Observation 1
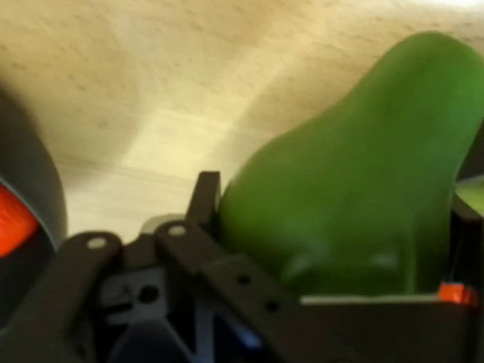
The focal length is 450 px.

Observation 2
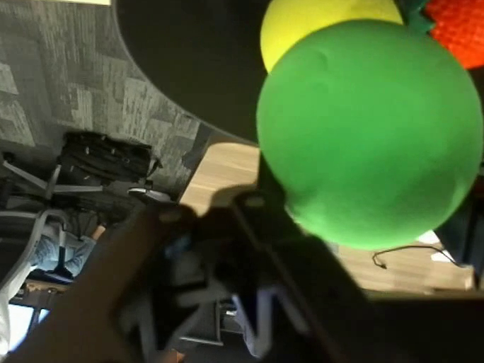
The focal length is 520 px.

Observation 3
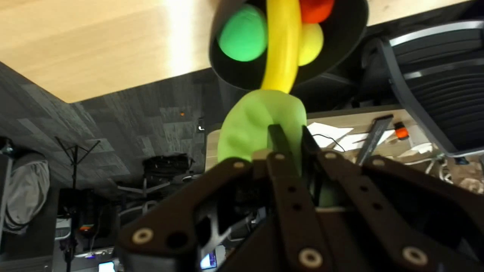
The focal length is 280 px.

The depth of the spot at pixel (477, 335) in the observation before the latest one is 3.4 inches.
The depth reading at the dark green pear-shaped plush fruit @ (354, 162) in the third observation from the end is 4.9 inches.
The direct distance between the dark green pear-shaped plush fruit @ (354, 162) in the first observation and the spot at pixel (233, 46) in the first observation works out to 3.7 inches.
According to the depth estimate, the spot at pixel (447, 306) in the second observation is 3.6 inches from the camera.
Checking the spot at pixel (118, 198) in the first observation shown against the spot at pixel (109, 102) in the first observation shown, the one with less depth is the spot at pixel (109, 102) in the first observation shown.
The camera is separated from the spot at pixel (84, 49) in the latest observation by 12.7 inches.
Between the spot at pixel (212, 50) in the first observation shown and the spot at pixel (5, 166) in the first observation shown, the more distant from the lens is the spot at pixel (212, 50) in the first observation shown.
